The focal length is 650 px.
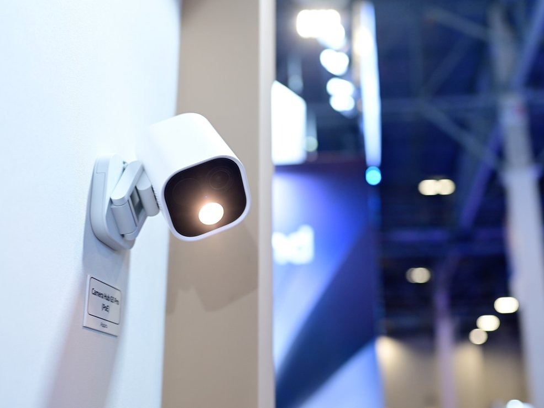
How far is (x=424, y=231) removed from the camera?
12.9 m

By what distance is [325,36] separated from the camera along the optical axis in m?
5.18

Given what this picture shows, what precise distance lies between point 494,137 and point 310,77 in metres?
2.49

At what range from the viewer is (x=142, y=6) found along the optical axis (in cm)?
155

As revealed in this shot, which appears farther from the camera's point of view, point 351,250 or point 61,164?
point 351,250

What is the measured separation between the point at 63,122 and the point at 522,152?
727 centimetres

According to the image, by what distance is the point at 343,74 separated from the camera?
6.07 metres

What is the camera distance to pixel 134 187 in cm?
127

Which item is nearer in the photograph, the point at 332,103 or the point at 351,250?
the point at 351,250

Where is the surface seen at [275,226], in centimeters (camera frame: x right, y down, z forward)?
(2, 14, 405)

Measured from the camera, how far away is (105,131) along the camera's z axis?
130cm

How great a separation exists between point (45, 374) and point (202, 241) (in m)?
0.68

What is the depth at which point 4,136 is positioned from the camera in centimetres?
93

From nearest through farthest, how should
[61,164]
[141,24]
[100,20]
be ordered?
1. [61,164]
2. [100,20]
3. [141,24]

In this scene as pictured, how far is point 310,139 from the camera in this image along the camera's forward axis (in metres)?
9.27

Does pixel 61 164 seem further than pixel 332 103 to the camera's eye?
No

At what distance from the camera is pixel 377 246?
13408 mm

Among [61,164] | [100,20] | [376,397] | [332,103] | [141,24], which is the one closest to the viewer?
[61,164]

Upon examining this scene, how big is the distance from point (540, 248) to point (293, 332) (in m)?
4.59

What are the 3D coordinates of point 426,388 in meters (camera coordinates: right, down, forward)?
(4.30, 5.14, 18.00)

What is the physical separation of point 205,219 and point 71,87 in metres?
0.34

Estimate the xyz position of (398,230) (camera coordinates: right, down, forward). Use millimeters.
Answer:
(2570, 532, 13118)

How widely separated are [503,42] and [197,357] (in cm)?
641
